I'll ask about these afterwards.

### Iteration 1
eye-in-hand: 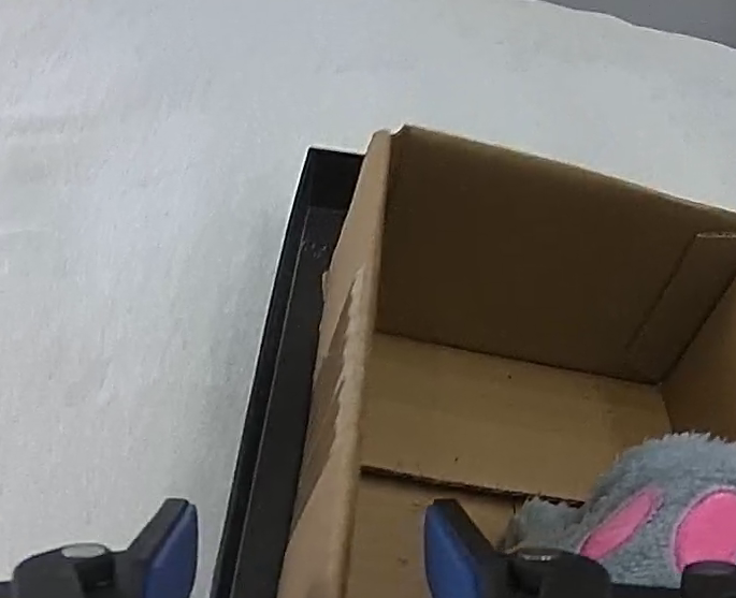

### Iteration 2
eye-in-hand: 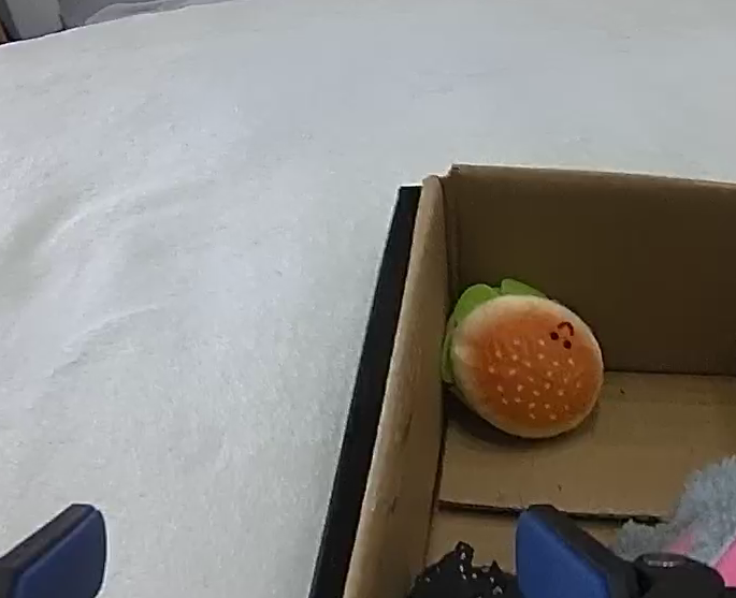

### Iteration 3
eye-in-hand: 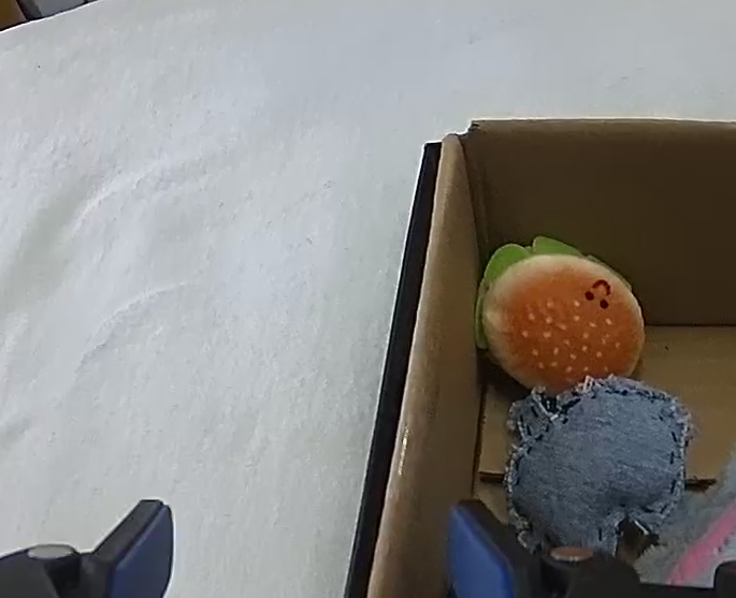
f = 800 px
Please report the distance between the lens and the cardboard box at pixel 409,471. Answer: ~183 millimetres
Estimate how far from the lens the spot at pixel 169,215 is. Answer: ~443 millimetres
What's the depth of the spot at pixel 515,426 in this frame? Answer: ~274 millimetres
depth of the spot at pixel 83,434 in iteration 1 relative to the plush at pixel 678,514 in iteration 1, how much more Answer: ~106 millimetres
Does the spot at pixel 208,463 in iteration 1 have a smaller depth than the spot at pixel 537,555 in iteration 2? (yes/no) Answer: No
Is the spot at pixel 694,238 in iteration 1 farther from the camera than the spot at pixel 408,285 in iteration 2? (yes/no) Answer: Yes
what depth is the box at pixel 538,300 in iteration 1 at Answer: ~314 millimetres
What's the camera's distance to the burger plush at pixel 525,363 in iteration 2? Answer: ~278 millimetres
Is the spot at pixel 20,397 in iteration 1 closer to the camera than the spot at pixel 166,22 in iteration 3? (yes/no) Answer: Yes
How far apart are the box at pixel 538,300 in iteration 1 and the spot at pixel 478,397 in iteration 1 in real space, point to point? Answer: ~46 millimetres
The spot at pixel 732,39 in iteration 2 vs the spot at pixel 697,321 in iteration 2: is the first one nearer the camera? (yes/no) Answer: No
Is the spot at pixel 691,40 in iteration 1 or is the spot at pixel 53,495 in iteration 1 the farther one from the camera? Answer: The spot at pixel 691,40 in iteration 1
